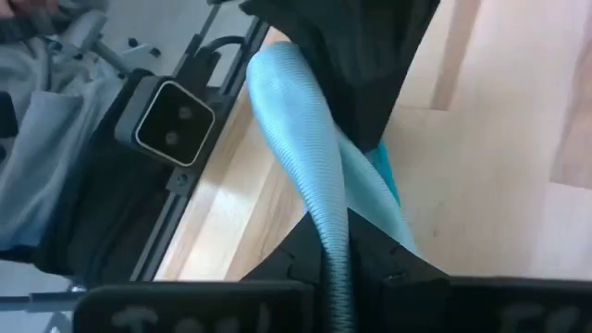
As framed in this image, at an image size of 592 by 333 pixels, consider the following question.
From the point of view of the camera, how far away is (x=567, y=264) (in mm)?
106

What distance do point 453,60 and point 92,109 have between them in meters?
0.61

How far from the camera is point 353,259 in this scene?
0.08 m

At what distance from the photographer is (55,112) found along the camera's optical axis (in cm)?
52.6

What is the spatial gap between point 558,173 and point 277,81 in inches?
4.50

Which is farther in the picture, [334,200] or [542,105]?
[542,105]

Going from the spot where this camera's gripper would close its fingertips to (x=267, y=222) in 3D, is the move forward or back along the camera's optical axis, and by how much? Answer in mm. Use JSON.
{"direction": "forward", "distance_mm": 61}

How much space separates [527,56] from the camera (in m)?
0.14

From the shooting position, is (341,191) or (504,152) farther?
(504,152)

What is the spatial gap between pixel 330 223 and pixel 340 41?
0.06 meters

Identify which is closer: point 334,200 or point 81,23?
point 334,200

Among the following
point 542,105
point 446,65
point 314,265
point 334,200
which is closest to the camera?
point 314,265

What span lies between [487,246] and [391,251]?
71mm

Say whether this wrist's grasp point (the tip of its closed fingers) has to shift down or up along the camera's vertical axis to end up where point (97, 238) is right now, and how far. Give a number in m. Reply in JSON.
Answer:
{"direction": "down", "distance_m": 0.103}

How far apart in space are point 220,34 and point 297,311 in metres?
0.24

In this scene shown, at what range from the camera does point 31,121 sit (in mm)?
512

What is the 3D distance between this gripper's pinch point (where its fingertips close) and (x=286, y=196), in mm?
63

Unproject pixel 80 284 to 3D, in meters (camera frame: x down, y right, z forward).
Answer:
(0.204, -0.379, 0.522)

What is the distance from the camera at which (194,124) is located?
193 mm

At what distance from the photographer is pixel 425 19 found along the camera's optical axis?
101 mm

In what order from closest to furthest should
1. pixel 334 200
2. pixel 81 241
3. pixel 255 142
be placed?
pixel 334 200 < pixel 255 142 < pixel 81 241

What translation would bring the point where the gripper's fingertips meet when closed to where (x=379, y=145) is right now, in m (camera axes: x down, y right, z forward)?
(-0.029, 0.028, 0.031)

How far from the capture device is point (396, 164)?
14.8 cm

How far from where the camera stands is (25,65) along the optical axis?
1.924 ft

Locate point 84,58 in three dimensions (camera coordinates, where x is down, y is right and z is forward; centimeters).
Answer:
(-24.2, -46.9, 65.7)

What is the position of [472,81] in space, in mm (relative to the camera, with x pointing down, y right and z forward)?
(-42, 85, 145)

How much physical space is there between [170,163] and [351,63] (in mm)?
135
